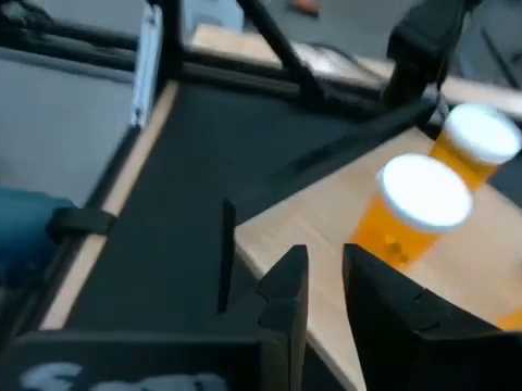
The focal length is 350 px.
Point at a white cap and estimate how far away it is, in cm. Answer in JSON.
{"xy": [424, 191], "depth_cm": 17.1}
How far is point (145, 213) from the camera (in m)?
0.379
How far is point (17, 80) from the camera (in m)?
1.684
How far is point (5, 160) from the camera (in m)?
1.382
